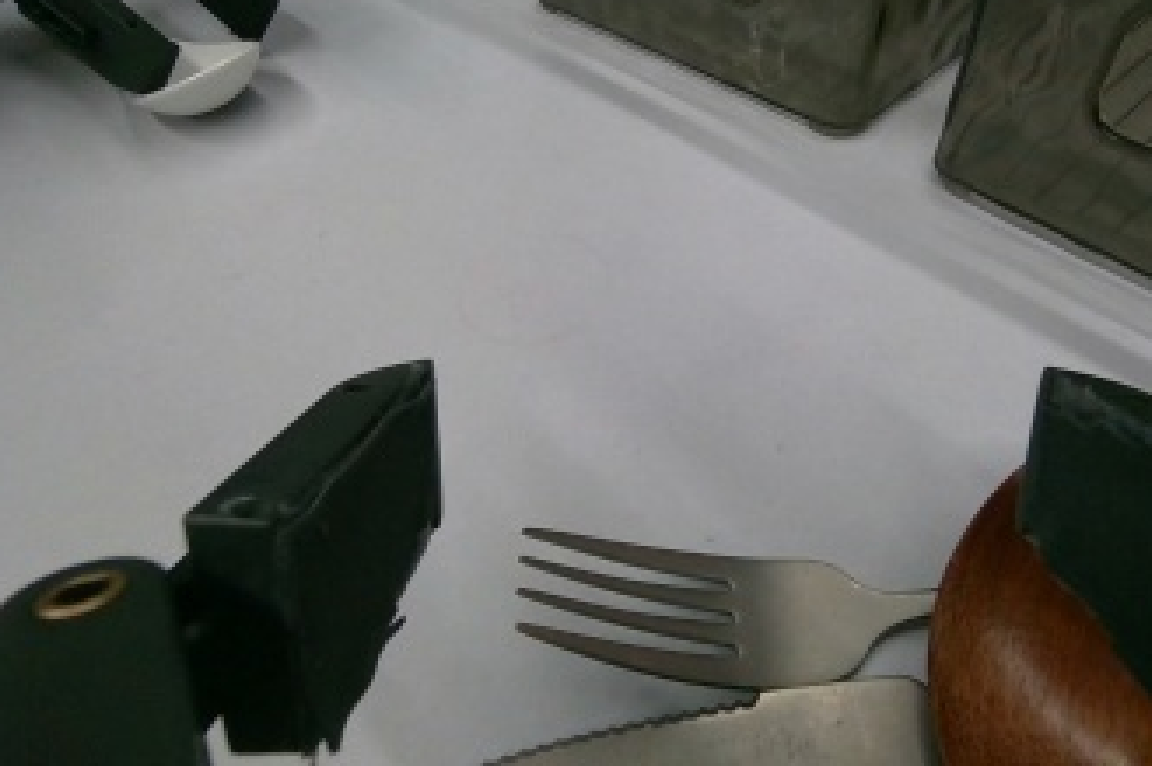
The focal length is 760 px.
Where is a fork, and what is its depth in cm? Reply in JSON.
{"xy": [793, 627], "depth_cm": 13.2}
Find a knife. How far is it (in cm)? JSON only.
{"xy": [859, 722], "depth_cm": 12.1}
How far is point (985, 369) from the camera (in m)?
0.17
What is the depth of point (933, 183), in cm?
21.1
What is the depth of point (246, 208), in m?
0.23
